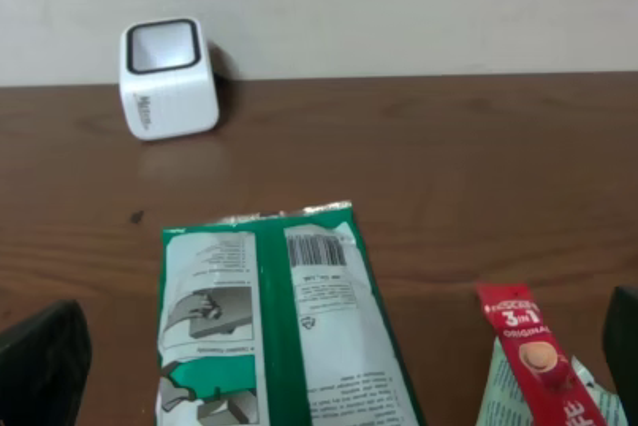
Q: Vertically, in the gripper's view, how far is the red sachet at column 564, row 407 from the jaws' center line?
[A] down 12.0 centimeters
[B] up 12.0 centimeters
A: A
Q: Relative to the gripper, how far over to the left or right is the red sachet at column 564, row 407?
[A] right 9.8 centimeters
[B] left 9.8 centimeters
A: A
Q: How far is the white barcode scanner at column 167, row 73 displaced sideways from the gripper fingers?
[A] left 16.4 centimeters
[B] right 16.4 centimeters
A: A
Q: Is the red sachet at column 564, row 407 still farther away than 5 centimeters along the line the tool tip is pointing?
[A] Yes
[B] No
A: A
